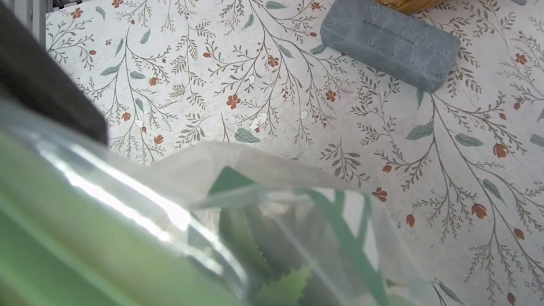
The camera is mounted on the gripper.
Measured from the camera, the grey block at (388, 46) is 0.34 metres away.
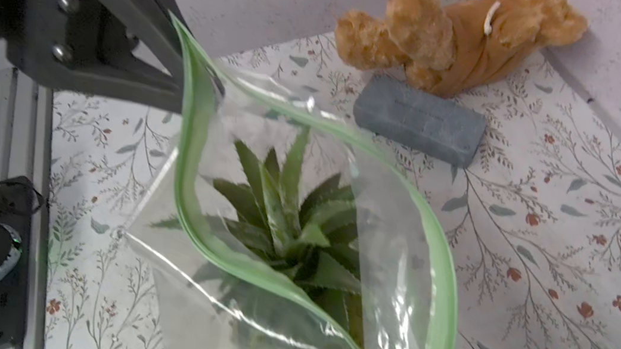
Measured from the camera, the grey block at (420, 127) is 0.50 metres away.
